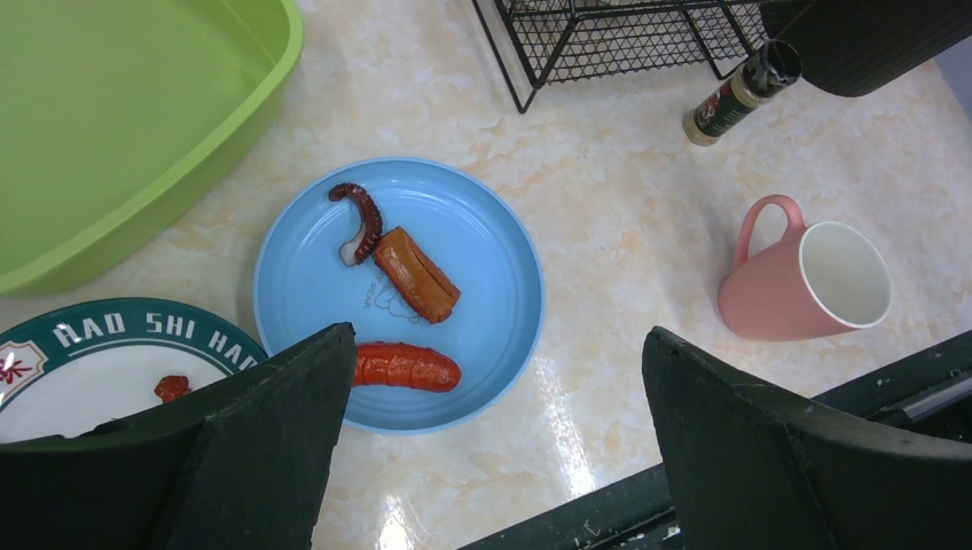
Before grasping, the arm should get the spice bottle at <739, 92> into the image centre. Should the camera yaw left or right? right
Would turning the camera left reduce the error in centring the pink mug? no
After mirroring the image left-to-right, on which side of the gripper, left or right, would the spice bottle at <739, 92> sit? left
